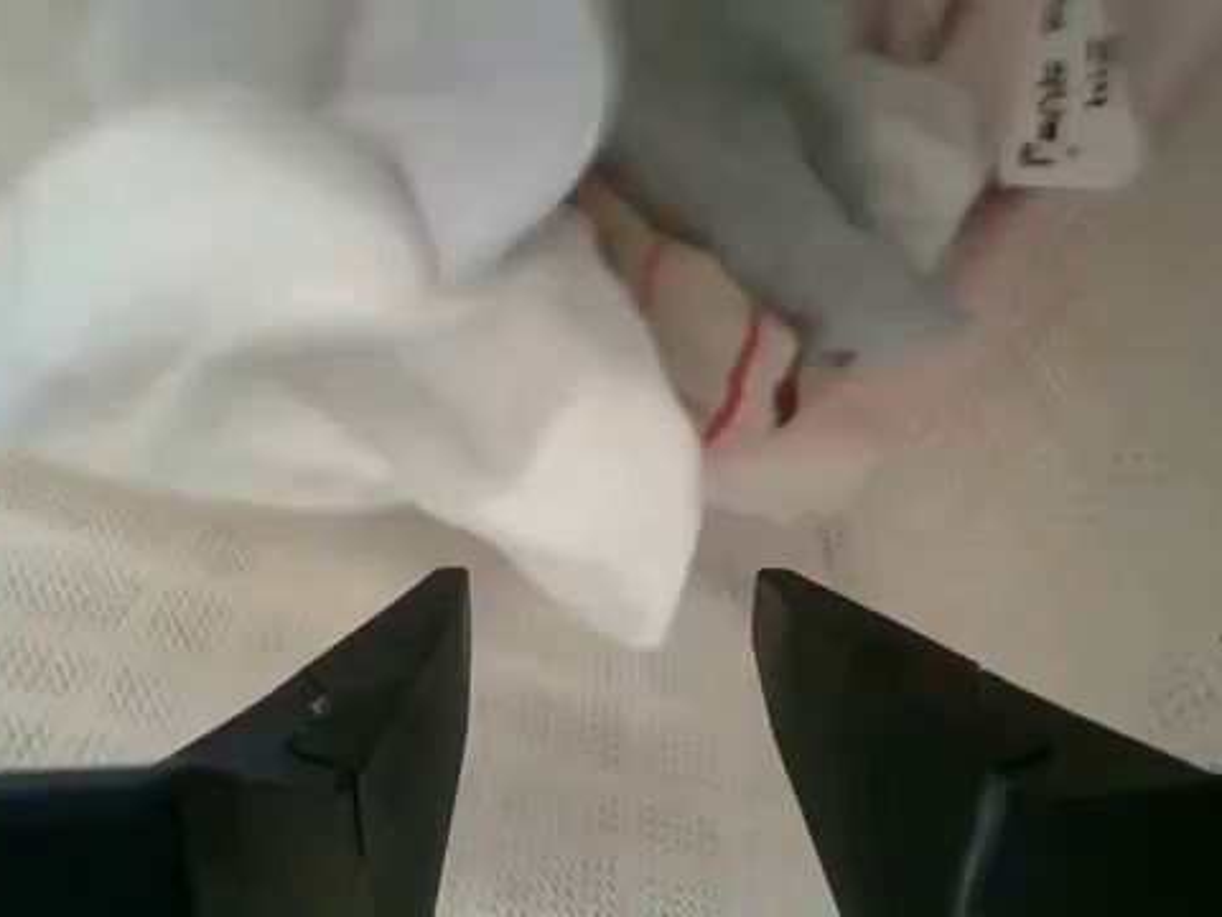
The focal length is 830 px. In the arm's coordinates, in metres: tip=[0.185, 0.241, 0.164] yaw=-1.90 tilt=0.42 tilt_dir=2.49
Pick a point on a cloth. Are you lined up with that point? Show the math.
Cloth: pixel (199, 329)
Spot straight below the gripper: (650, 395)
Gap right in the image: about -0.065 m
Gap up in the image: about 0.021 m
Image right, in the arm's axes = (cos(yaw), sin(yaw)) = (cos(-1.90), sin(-1.90)) = (-0.323, -0.946)
Image up, in the arm's axes = (-sin(yaw), cos(yaw)) = (0.946, -0.323)
Move = gap right * image right + gap up * image up = -0.065 * (-0.323, -0.946) + 0.021 * (0.946, -0.323) = (0.041, 0.055) m
New position = tip + move = (0.185, 0.241) + (0.041, 0.055) = (0.226, 0.296) m
Distance to move = sqrt(0.041^2 + 0.055^2) = 0.069 m
Lined up (within 0.02 m)? 0.069 >= 0.02, so no
